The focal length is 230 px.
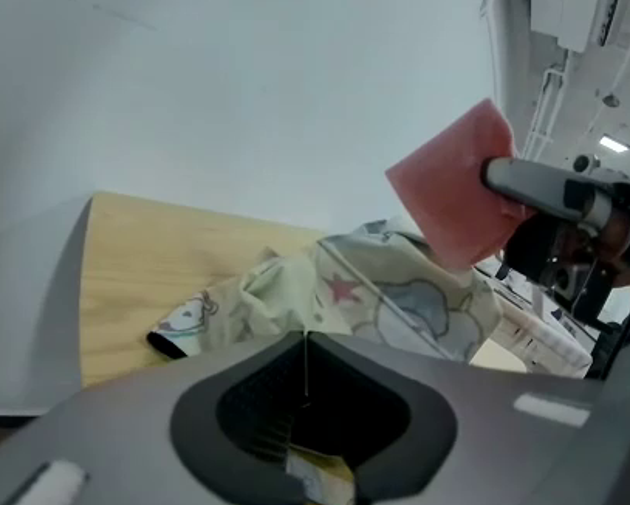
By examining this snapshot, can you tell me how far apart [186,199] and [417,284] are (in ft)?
1.271

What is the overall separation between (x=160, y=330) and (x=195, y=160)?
0.313 m

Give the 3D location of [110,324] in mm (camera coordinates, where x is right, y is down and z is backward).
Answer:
(-144, 57, -134)

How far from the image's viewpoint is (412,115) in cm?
70.3

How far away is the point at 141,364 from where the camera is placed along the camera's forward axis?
0.126 metres

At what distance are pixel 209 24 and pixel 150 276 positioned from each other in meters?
0.367

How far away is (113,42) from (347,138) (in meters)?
0.531

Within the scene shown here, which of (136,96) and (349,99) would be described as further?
(349,99)

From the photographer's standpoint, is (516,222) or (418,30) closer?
(516,222)

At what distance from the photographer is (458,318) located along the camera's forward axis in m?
0.213

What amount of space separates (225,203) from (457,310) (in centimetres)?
42.0

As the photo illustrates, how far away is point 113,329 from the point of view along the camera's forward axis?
13.3cm

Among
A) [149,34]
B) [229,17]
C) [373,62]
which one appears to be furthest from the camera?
[373,62]

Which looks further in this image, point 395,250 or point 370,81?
point 370,81

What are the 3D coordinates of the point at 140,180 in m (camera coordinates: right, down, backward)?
(-0.280, -0.107, -0.305)

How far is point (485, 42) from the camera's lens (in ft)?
2.716

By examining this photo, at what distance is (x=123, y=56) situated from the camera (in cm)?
18.7

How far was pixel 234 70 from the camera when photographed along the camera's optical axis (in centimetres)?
30.1

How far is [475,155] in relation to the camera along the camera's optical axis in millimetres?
145

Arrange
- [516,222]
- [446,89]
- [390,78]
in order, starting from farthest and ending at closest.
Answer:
[446,89] → [390,78] → [516,222]

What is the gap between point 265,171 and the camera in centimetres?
45.9

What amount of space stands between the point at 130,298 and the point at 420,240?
0.912 ft

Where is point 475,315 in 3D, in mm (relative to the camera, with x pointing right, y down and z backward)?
(159, 66, -209)
